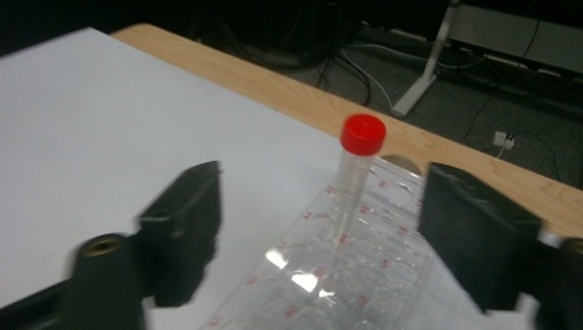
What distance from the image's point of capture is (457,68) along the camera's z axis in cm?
165.0

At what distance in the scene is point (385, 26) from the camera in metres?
2.02

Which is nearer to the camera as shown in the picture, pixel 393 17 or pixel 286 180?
pixel 286 180

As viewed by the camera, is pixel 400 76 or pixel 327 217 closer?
pixel 327 217

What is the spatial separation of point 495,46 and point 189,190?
5.486 feet

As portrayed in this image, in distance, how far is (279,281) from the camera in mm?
150

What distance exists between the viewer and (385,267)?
0.504 ft

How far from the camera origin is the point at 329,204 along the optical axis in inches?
7.06

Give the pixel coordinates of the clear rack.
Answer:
(344, 274)

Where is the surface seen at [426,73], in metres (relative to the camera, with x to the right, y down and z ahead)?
(0.698, -0.466, 1.527)

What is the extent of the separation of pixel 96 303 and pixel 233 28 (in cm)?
167.9

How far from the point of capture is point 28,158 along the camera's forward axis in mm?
300

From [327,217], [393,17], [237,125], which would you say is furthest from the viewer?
[393,17]

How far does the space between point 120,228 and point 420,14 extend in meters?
2.13

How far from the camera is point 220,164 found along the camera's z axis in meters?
0.30

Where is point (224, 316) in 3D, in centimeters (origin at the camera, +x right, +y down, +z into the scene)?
(-3.0, 7.0, 13.7)

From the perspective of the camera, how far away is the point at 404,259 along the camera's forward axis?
0.16 meters

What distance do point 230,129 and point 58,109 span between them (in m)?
0.21
